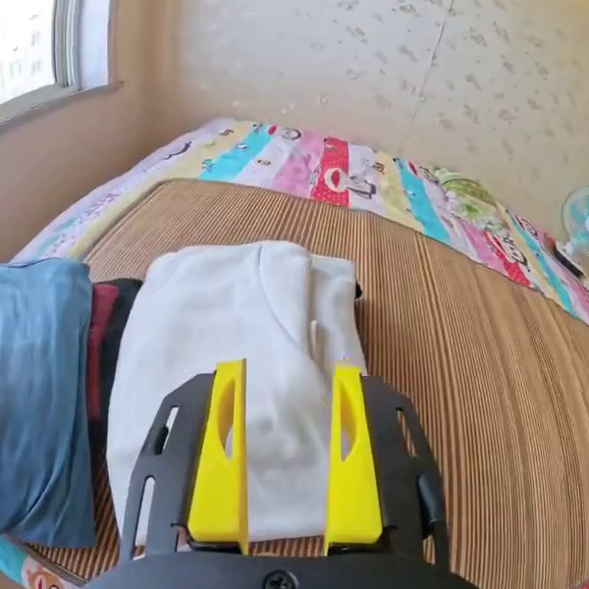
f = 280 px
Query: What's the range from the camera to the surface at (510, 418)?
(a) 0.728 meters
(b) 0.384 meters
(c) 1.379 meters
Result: b
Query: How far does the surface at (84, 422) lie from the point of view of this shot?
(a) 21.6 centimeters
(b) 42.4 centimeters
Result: a
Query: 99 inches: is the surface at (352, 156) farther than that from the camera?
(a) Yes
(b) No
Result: b
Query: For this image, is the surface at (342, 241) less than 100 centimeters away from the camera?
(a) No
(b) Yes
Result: b
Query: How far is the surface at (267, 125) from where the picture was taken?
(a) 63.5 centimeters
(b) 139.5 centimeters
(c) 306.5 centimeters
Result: b
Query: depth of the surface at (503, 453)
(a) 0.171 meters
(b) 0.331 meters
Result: b
